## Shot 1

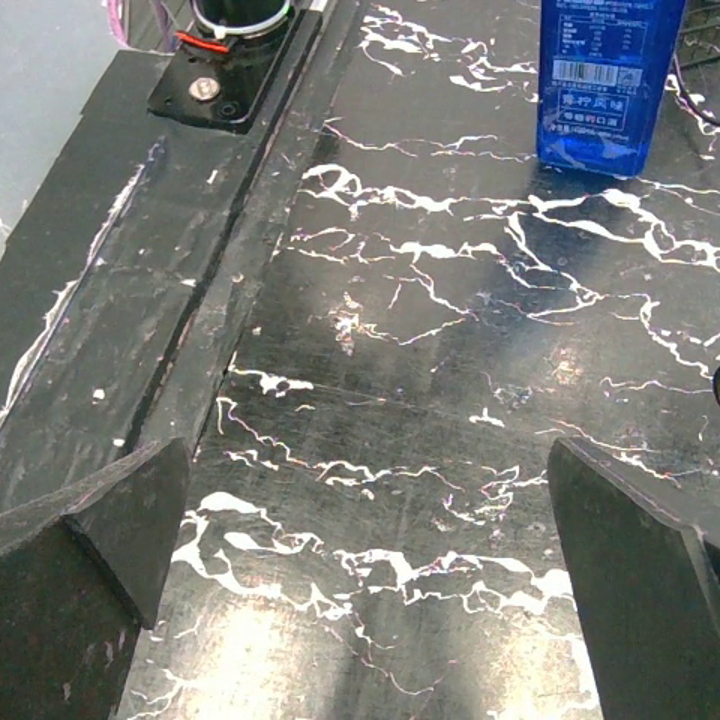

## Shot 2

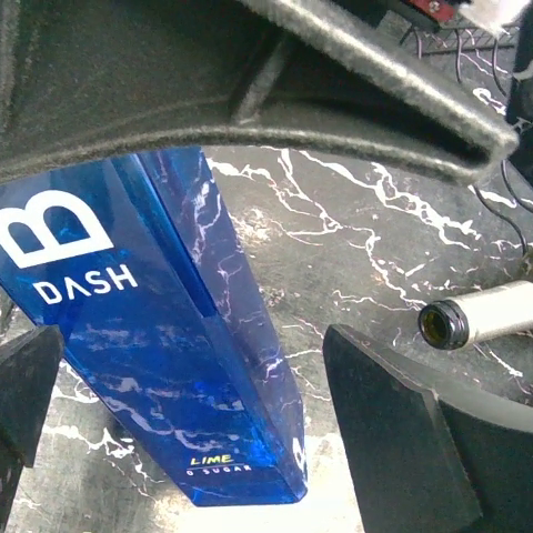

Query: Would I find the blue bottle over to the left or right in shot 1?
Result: Right
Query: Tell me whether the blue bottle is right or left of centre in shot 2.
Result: Left
